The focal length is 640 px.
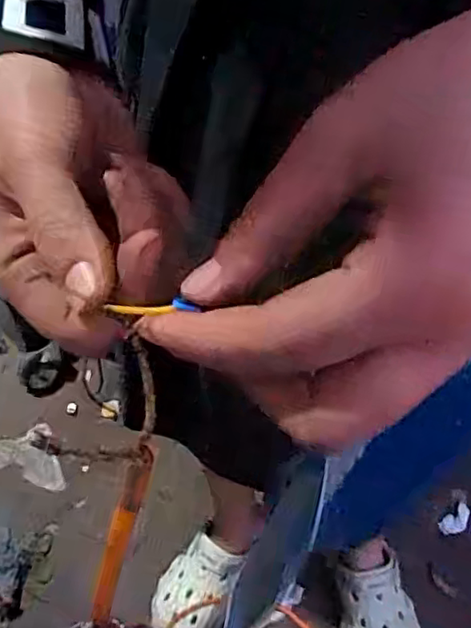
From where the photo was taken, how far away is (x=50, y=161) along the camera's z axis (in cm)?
20.2

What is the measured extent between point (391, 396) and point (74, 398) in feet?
3.859

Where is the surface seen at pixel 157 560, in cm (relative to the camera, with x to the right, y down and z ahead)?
(-13.7, 42.5, 106.8)

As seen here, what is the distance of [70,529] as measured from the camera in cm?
109.8

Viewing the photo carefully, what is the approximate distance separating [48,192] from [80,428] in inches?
43.01

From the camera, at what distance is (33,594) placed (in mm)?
1018

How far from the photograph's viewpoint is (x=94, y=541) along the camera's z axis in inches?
42.93

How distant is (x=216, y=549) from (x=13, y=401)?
55.5cm

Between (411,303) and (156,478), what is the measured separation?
3.492 ft

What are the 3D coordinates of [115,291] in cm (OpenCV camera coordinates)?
(-3.7, -0.6, 19.0)

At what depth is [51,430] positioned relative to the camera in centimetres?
122.7

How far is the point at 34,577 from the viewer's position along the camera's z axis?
1036mm

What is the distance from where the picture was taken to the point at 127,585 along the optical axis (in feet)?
3.410

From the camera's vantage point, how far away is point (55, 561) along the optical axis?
3.469 ft

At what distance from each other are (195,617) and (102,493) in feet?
0.988

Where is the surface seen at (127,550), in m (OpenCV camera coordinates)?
(-0.190, 0.414, 1.080)

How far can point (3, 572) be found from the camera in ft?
3.388
